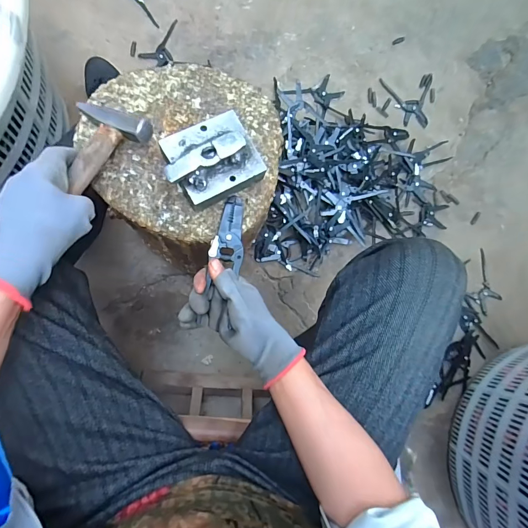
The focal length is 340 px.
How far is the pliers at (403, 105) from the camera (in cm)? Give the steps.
Opposite edges: (379, 81), (432, 81)
Physical span across the line of sight ≈ 12.7 cm
Span in pixels = 432 − 379 = 53 px
Distance from the camera = focal length × physical span / span in pixels = 340 × 12.7 / 53 = 81.5 cm
